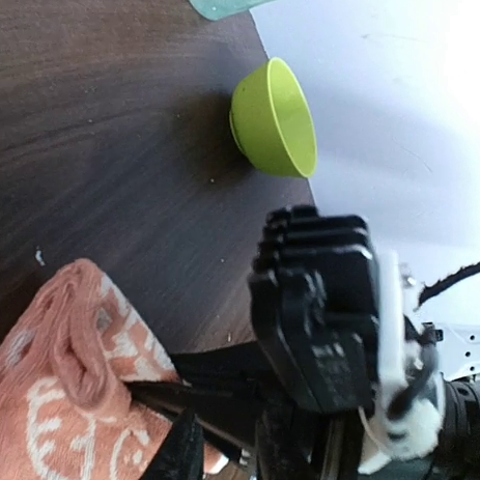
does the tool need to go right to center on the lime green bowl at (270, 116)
Yes.
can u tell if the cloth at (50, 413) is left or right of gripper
Left, I think.
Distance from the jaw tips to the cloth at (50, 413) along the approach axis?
0.011 meters more.
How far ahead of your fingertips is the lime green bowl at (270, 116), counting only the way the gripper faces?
About 0.202 meters.
